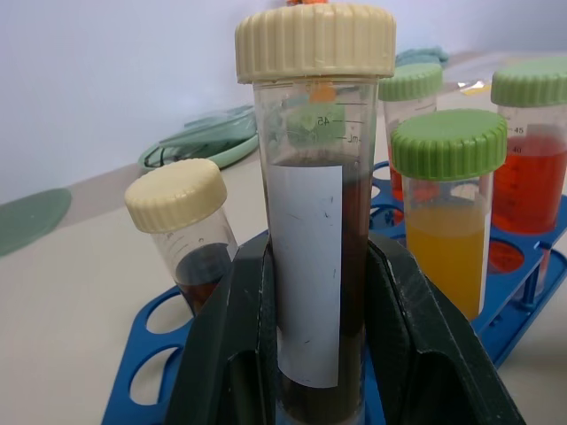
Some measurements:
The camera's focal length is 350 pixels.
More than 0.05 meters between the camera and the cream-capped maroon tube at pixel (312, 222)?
Yep.
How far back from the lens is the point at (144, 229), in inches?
5.0
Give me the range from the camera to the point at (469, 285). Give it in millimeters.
139
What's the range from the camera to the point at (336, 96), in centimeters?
6.6
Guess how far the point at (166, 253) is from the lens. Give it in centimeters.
13.5
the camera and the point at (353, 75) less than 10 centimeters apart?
Yep.
